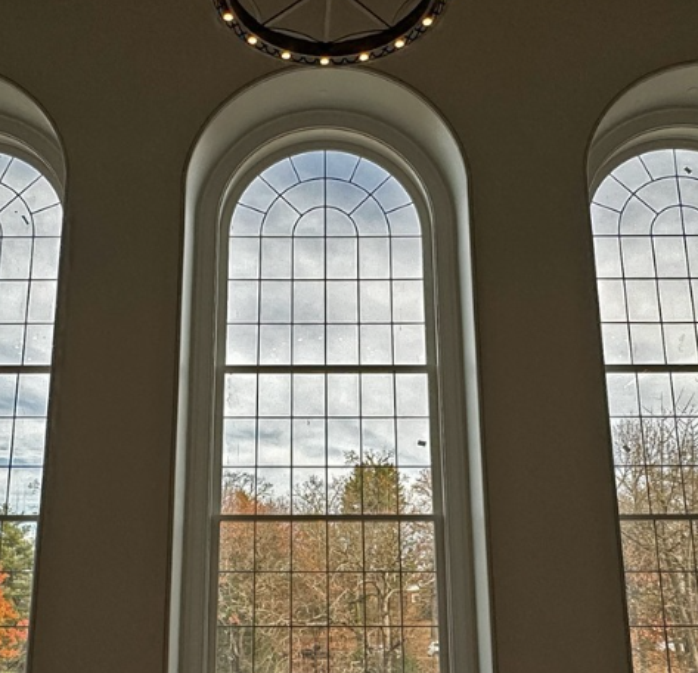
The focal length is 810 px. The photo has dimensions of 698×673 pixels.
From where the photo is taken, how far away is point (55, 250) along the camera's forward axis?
675 cm

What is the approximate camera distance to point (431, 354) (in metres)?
6.51

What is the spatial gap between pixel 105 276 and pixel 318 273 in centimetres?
177

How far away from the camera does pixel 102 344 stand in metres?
5.72

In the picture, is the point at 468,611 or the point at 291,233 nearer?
the point at 468,611

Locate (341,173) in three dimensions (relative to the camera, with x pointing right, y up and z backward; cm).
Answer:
(-7, 138, -718)

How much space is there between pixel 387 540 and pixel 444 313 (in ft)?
6.11

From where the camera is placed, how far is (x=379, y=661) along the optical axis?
562 cm

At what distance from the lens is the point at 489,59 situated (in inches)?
262

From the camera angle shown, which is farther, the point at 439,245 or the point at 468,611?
the point at 439,245

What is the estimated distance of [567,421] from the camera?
560 cm

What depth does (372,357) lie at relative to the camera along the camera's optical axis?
6.54 meters

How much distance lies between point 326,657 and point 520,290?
302 centimetres

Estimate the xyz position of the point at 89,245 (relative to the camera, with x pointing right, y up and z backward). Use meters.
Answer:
(-1.91, 0.65, -6.01)

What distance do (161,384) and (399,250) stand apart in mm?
2393

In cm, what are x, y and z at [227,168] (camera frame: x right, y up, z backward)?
(-102, 139, -699)

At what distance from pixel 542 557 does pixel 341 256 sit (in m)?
3.01

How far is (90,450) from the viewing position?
5.42 metres

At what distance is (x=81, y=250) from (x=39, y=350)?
1010mm

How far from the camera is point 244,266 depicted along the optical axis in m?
6.84
